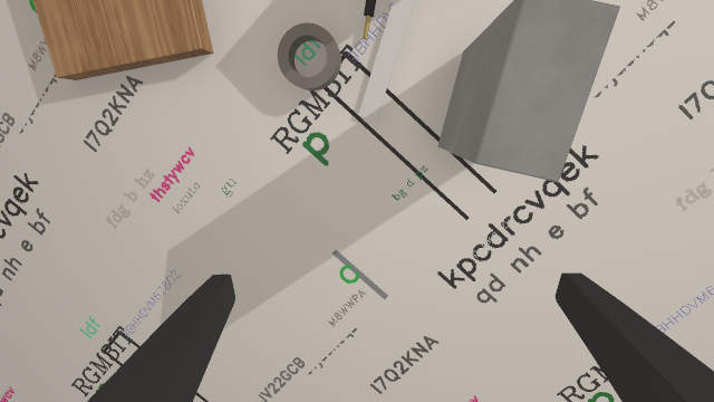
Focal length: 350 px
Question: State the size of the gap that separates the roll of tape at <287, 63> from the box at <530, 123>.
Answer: 0.098 metres

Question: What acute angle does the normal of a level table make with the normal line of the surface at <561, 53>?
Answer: 0 deg

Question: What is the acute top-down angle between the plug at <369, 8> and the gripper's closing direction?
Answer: 80 deg

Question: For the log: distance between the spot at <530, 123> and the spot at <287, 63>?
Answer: 0.201 metres

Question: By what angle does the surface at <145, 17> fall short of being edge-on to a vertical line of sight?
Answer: 90 deg

